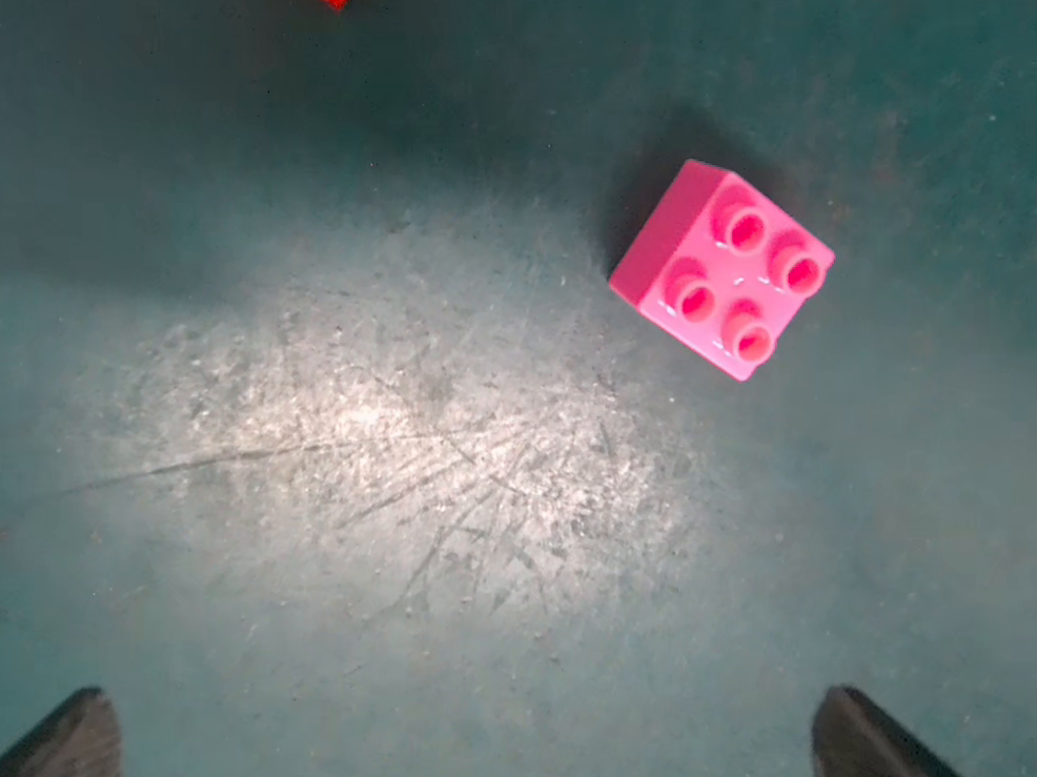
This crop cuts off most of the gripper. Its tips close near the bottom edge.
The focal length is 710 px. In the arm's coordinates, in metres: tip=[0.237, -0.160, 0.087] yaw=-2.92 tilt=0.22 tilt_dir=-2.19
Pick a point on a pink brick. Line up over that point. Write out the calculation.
Pink brick: pixel (718, 266)
Going straight down, the gripper lands at: (411, 467)
Error right in the picture ~ 0.061 m
Error up in the picture ~ 0.047 m
Picture right, in the arm's axes = (cos(yaw), sin(yaw)) = (cos(-2.92), sin(-2.92)) = (-0.976, -0.220)
Picture up, in the arm's axes = (-sin(yaw), cos(yaw)) = (0.220, -0.976)
Move = error right * picture right + error up * picture up = 0.061 * (-0.976, -0.220) + 0.047 * (0.220, -0.976) = (-0.049, -0.059) m
Target = tip + move = (0.237, -0.160) + (-0.049, -0.059) = (0.188, -0.219) m
Length of the move = sqrt((-0.049)**2 + (-0.059)**2) = 0.077 m
Lined up before the move (within 0.02 m)? 0.077 >= 0.02, so no
